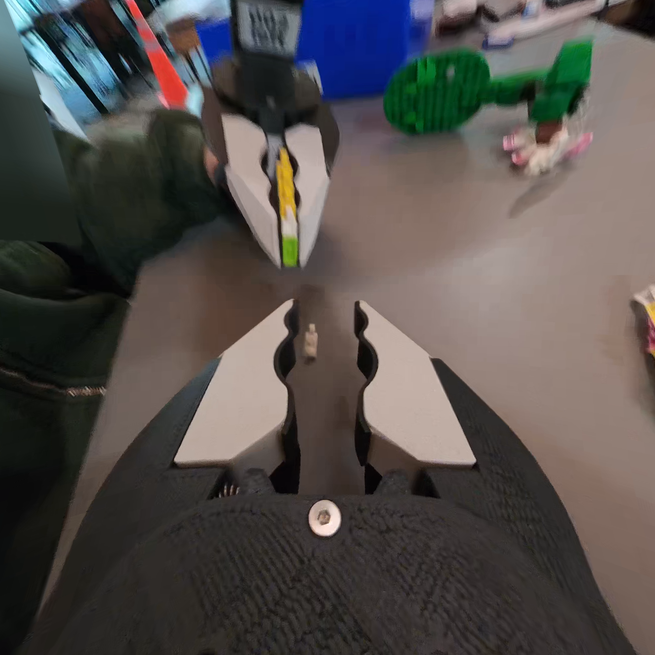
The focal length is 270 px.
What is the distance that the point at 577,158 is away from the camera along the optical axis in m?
0.230

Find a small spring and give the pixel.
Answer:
(227, 491)

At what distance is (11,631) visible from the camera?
0.142 meters

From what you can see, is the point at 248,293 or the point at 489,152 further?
the point at 489,152

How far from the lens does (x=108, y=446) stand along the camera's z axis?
19.4 centimetres

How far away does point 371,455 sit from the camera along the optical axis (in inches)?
2.89

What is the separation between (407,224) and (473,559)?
0.234 metres

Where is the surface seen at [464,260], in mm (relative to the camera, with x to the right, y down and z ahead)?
(102, -50, 205)

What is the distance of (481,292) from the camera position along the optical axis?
189mm

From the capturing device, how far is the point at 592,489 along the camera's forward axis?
12.5 centimetres

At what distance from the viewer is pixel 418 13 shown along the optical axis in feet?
1.074

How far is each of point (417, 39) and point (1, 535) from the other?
607mm

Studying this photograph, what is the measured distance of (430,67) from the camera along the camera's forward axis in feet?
0.807

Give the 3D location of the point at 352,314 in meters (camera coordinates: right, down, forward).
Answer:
(0.018, -0.009, 0.204)

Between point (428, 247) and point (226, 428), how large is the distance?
204mm

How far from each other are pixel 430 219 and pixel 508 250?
0.216 ft

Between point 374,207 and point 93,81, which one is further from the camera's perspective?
point 93,81

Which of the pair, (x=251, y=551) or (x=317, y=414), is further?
(x=317, y=414)
